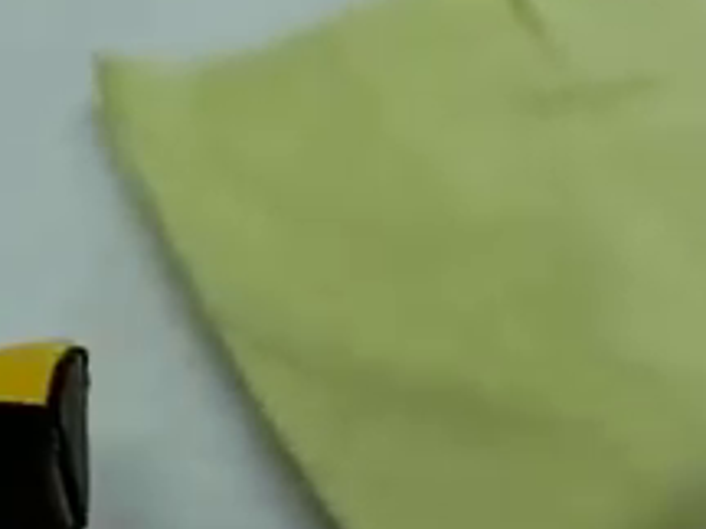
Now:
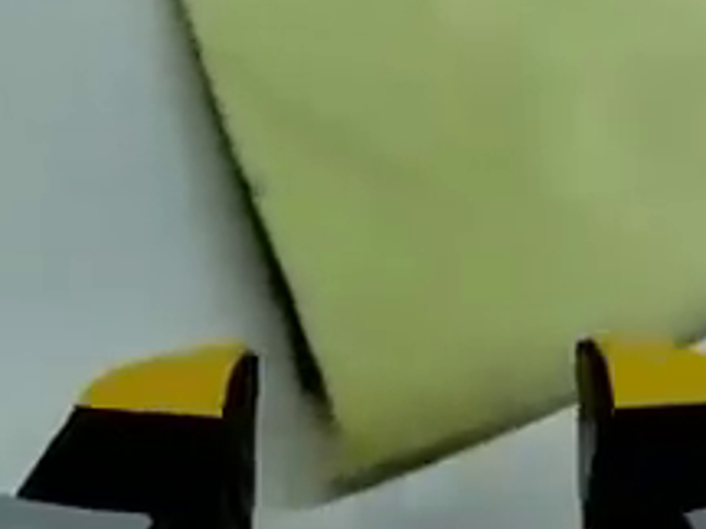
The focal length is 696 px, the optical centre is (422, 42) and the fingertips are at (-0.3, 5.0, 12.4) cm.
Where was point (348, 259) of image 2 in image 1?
[409, 502]
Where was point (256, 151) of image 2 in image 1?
[301, 427]
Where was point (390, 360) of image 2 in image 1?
out of view
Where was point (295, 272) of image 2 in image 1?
out of view
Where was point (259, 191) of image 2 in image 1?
[318, 476]
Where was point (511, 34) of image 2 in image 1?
[528, 161]
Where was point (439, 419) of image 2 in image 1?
out of view
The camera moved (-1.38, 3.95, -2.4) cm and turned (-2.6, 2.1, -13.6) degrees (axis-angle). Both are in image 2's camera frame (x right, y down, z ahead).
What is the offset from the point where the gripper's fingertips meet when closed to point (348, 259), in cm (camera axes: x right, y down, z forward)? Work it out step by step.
Match in image 1: (409, 502)
Lens distortion: too large to triangulate
Depth ≈ 15.9 cm
Right of the camera ≈ -1.8 cm
Down from the camera ≈ 5.2 cm
From the fingertips = (right, down, depth) − fingertips = (-1.8, 5.2, 15.9) − (-0.3, 5.0, 12.4) = (-1.5, 0.2, 3.5) cm
Between the fingers? no
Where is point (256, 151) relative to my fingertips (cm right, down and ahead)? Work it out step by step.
Match in image 1: (301, 427)
Lens distortion: too large to triangulate
Depth ≈ 17.0 cm
Right of the camera ≈ -4.2 cm
Down from the camera ≈ 2.8 cm
From the fingertips = (right, down, depth) − fingertips = (-4.2, 2.8, 17.0) − (-0.3, 5.0, 12.4) = (-3.9, -2.2, 4.6) cm
Between the fingers? no
